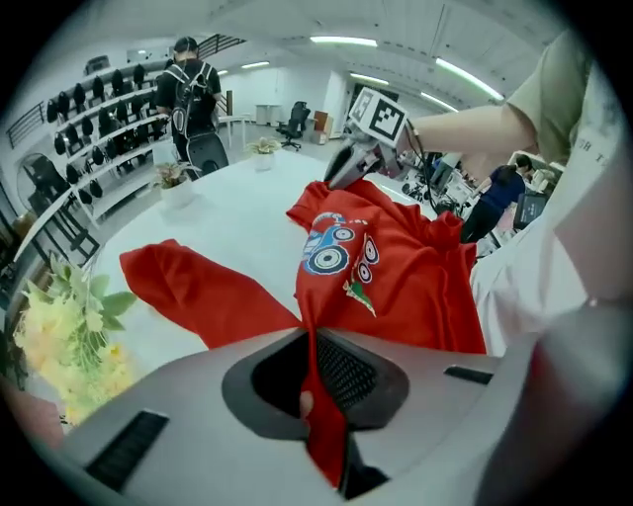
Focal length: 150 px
How far off is the spot at pixel (x=244, y=253) from whoever took this picture?
1: 0.194 metres 2: 0.414 metres
1
The spot at pixel (x=362, y=164) is how far from the camera?
1: 0.475 metres 2: 0.232 metres
2
Camera-to-spot at pixel (x=289, y=220) range?
1: 0.117 metres 2: 0.252 metres
2
Is it the spot at pixel (x=384, y=158) or the spot at pixel (x=267, y=274) that's farther from the camera?
1: the spot at pixel (x=267, y=274) 2: the spot at pixel (x=384, y=158)
2
